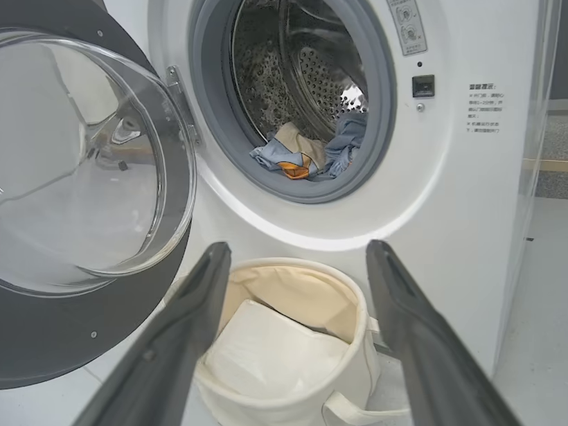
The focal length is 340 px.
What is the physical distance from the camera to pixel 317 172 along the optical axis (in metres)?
0.591

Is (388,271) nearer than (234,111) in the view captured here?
Yes

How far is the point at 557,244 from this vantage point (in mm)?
747

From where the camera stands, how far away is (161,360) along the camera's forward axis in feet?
0.240

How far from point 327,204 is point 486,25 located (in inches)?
12.46

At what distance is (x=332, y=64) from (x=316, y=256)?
1.264 ft

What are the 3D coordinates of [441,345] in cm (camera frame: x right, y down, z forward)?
(3.5, 2.9, 7.5)

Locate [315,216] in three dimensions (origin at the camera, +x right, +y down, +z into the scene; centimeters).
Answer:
(5.1, 0.5, 56.1)

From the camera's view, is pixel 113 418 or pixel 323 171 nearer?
pixel 113 418

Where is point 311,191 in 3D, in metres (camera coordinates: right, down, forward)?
(0.043, -0.035, 0.545)

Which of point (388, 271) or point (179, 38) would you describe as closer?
point (388, 271)

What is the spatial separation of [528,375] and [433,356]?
0.627m

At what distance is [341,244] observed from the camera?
543mm

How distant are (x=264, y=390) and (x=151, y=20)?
23.31 inches

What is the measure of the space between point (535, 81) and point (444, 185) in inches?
5.16

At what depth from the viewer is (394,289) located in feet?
0.299

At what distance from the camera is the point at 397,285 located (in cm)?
9.2

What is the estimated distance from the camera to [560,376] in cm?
51.6

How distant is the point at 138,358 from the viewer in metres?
0.072

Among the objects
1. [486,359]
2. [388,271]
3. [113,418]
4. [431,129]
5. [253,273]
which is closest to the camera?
[113,418]

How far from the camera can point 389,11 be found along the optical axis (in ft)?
1.087

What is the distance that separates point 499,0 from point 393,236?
28.6cm

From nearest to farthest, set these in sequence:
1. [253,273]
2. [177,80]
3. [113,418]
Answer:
[113,418] → [177,80] → [253,273]
